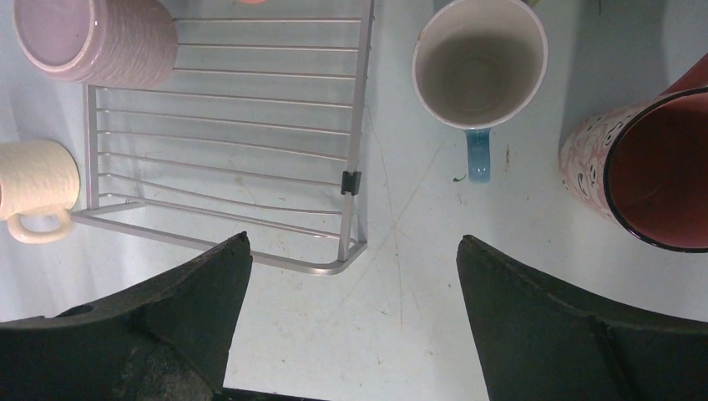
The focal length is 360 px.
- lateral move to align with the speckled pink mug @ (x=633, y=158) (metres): 0.226 right
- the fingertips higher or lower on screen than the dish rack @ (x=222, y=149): lower
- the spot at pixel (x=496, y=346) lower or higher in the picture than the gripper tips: lower
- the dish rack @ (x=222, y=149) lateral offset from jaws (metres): 0.152 left
